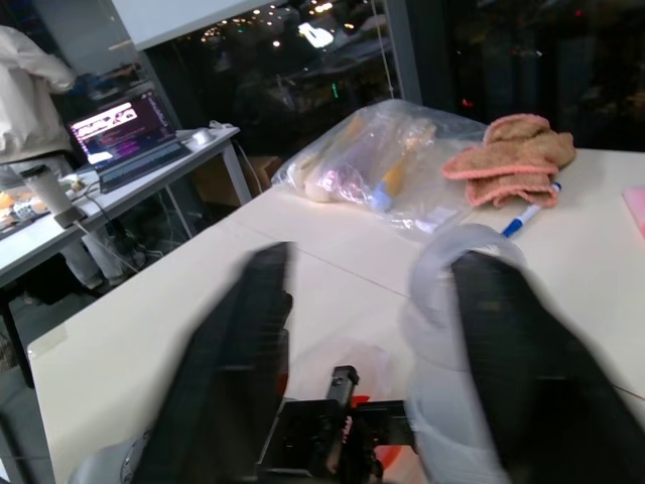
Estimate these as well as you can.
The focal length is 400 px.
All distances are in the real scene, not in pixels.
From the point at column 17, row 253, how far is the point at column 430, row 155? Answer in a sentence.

The point at column 430, row 155 lies at a distance from the point at column 17, row 253 of about 1227 mm.

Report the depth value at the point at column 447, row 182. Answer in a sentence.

The distance from the camera to the point at column 447, row 182 is 621 mm.

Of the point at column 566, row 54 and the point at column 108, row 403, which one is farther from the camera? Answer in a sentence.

Of the pair the point at column 108, row 403 and the point at column 566, row 54, the one farther out is the point at column 566, row 54.

